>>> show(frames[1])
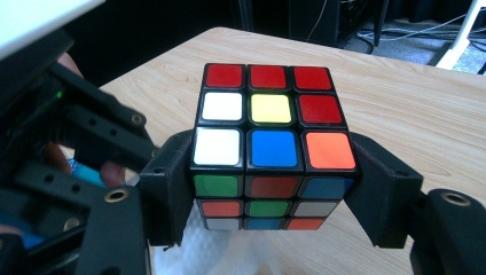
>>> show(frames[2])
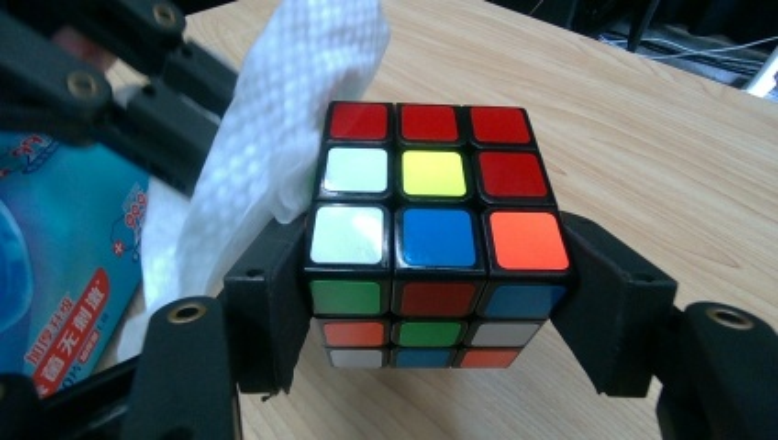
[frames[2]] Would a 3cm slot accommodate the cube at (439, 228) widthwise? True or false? False.
